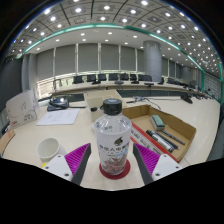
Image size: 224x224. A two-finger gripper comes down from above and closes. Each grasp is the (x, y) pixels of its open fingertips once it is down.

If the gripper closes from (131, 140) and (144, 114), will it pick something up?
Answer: No

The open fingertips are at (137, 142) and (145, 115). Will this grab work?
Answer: No

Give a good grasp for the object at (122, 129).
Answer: [[92, 118], [133, 116]]

